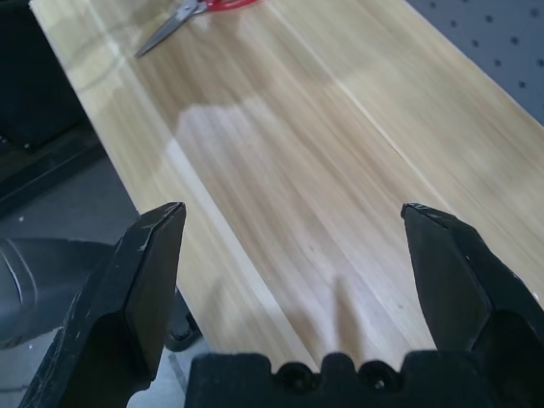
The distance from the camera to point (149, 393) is 781 millimetres.
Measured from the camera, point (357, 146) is 290 millimetres away.
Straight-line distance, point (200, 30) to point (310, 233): 216 millimetres.
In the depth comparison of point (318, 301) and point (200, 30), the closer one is point (318, 301).
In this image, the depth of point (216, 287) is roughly 261 millimetres.
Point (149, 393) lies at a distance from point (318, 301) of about 680 millimetres.
